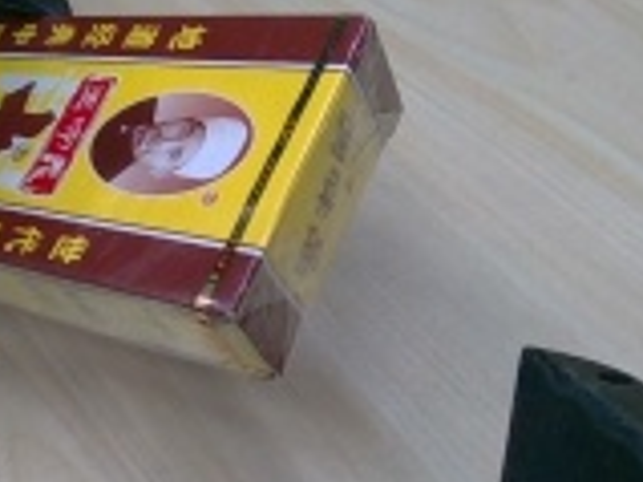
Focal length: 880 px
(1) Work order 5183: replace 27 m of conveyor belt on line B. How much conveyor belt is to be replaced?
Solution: The work order calls for replacing 27 m of conveyor belt.
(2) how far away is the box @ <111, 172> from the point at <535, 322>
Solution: 10.5 cm
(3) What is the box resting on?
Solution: The box is resting on a pale, wood-grained surface.
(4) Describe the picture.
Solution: A yellow and dark red box with Chinese characters and an oval portrait lies on a light wood-grained surface, with dark gripper parts at the edges of the view.
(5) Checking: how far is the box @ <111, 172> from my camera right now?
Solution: 15.6 cm
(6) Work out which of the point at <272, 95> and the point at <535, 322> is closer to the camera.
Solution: the point at <272, 95>
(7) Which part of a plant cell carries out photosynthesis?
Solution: The chloroplast
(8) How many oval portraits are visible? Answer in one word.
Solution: One
